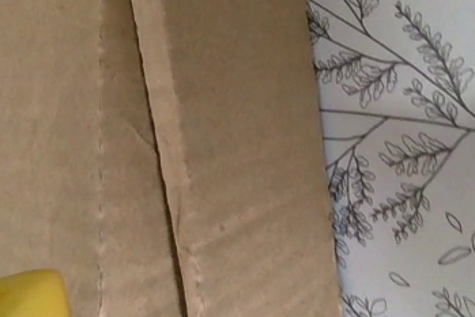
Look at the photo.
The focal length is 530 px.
Does the box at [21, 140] appear on the left or right relative to the tool tip? Answer in a sentence. Aligning the TCP with the box requires a shift to the left.
From the tips of the fingers, how far forward along the approach axis is the box? Answer in a sentence. For the fingertips to be even with the box, the arm must advance 4 centimeters.
